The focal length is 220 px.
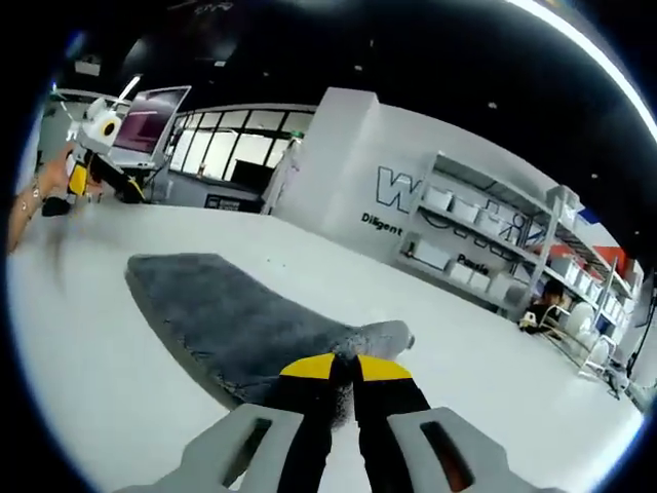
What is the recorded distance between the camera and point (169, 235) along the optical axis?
357 millimetres

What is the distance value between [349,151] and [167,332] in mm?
2696

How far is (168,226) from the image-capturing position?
0.402m

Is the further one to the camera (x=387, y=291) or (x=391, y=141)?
(x=391, y=141)

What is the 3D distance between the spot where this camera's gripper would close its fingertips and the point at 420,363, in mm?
212

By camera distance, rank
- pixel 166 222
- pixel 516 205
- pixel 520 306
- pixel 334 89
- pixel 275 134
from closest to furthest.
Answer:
pixel 166 222
pixel 520 306
pixel 516 205
pixel 334 89
pixel 275 134

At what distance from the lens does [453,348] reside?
356mm

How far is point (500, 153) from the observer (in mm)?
2085

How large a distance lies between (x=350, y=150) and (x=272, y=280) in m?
2.489

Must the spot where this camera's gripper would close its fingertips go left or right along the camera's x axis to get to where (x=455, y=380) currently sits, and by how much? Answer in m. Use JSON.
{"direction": "right", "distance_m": 0.159}

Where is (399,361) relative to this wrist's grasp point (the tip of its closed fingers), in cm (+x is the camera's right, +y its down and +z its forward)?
(7.1, 9.1, 14.2)

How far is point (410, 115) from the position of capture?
2.333m

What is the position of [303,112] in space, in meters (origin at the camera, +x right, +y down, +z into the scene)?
(-0.659, -2.545, 3.197)

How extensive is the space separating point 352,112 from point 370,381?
9.794ft

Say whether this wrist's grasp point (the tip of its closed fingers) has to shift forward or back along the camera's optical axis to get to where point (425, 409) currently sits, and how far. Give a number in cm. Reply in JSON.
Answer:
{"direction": "back", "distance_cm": 6.9}

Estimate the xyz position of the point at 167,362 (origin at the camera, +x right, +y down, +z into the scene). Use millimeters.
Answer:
(-148, 91, 125)

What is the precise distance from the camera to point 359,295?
473 mm

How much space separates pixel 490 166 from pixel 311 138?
7.860ft

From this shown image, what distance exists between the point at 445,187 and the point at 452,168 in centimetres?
34.5

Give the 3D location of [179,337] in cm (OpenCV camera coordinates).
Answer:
(-14.8, 7.4, 14.7)

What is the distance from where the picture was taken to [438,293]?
0.815 m

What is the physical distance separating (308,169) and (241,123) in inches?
100.58

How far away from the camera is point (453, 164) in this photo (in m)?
1.903

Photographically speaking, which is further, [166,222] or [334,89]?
[334,89]

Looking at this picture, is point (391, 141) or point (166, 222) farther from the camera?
point (391, 141)

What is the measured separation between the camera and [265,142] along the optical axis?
3468mm

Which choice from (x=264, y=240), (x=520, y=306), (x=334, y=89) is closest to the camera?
(x=264, y=240)
